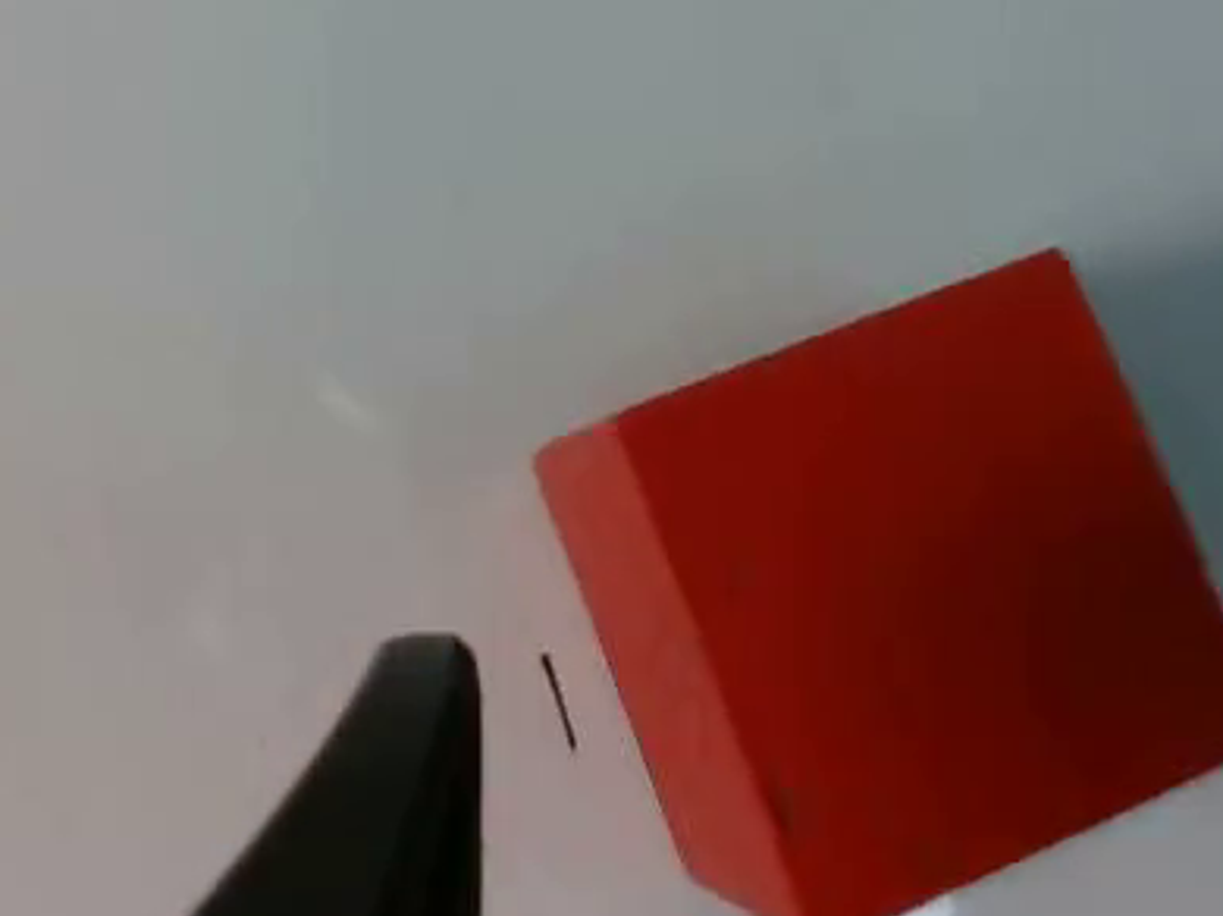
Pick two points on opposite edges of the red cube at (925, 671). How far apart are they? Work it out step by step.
Physical size ≈ 5.0 cm
Endpoints: (788, 349), (1007, 862)
Apparent size = √((1007 - 788)² + (862 - 349)²) = 558 px
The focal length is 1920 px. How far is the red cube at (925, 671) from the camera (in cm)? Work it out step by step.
Depth = focal length × physical size / apparent size = 1920 × 5.0 / 558 = 17.2 cm
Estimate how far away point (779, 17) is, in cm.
24.7
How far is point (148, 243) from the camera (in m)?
0.227
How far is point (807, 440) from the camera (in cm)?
18.1
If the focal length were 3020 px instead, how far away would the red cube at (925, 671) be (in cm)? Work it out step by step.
Depth = focal length × physical size / apparent size = 3020 × 5.0 / 558 = 27.1 cm
